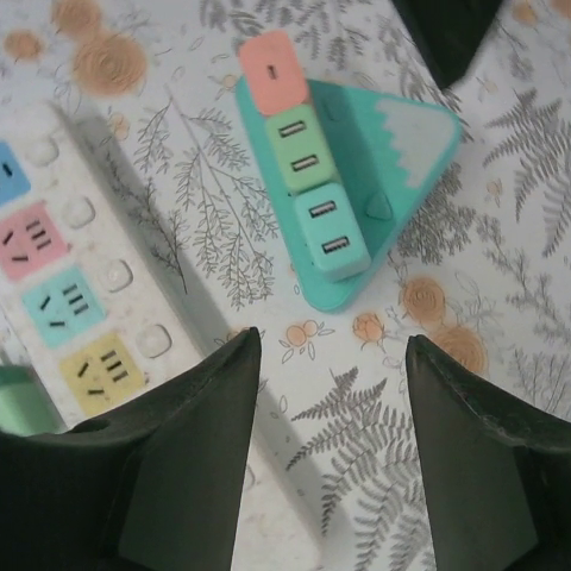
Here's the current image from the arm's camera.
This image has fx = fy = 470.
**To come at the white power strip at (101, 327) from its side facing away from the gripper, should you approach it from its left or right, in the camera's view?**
left

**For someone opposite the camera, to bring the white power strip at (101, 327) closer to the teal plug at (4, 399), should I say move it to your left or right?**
right

